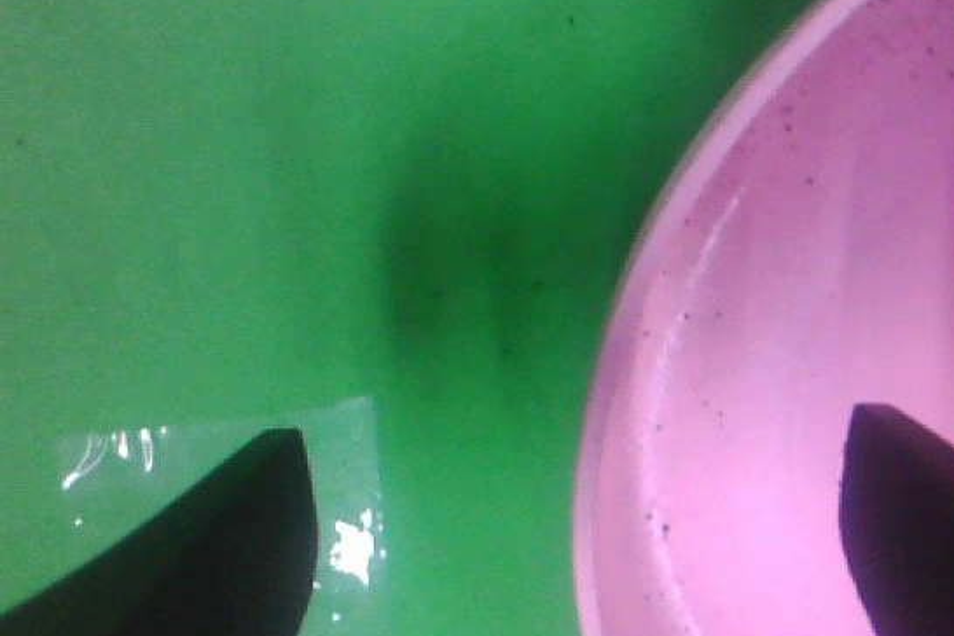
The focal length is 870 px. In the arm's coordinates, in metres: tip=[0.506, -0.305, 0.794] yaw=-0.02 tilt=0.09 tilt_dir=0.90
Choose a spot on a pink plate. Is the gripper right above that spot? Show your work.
Pink plate: pixel (822, 392)
Going straight down, the gripper lands at: (547, 382)
Offset right in the image ≈ 0.047 m
Offset up in the image ≈ 0.000 m
Image right, in the arm's axes = (cos(yaw), sin(yaw)) = (cos(-0.02), sin(-0.02)) = (1.000, -0.020)
Image up, in the arm's axes = (-sin(yaw), cos(yaw)) = (0.020, 1.000)
Move = offset right · image right + offset up · image up = 0.047 · (1.000, -0.020) + 0.000 · (0.020, 1.000) = (0.047, -0.001) m
New position = tip + move = (0.506, -0.305) + (0.047, -0.001) = (0.553, -0.306) m
Distance to move = √(0.047² + (-0.001)²) = 0.047 m
Lined up (within 0.02 m)? 0.047 ≥ 0.02, so no
